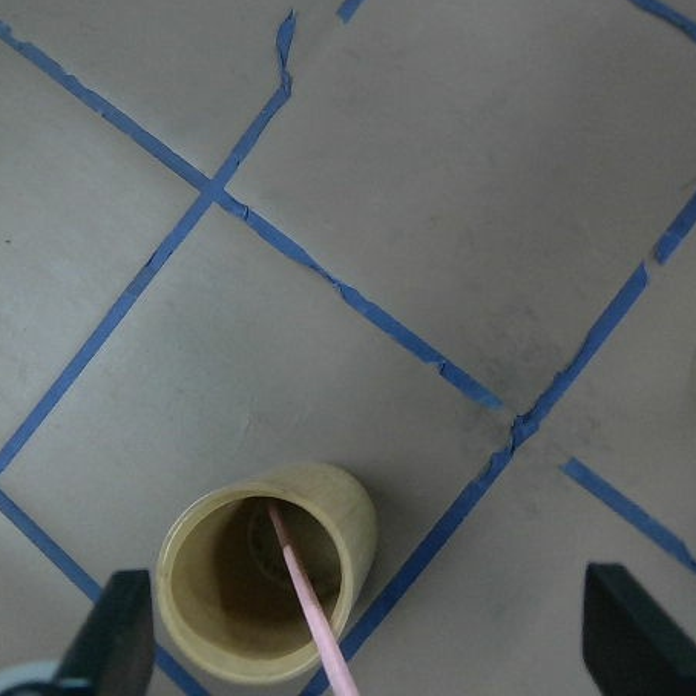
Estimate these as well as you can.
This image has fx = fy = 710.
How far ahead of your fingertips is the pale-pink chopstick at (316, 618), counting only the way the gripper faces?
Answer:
Depth-wise, along the approach, the pale-pink chopstick at (316, 618) lies in front of the fingers by 12.5 cm.
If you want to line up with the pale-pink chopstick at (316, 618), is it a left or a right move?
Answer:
With respect to the fingers, the pale-pink chopstick at (316, 618) is located on the left.
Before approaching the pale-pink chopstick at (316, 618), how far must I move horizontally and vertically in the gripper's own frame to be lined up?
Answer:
The in-plane displacement from the gripper axis to the pale-pink chopstick at (316, 618) amounts to 1.0 cm left and 7.2 cm down.
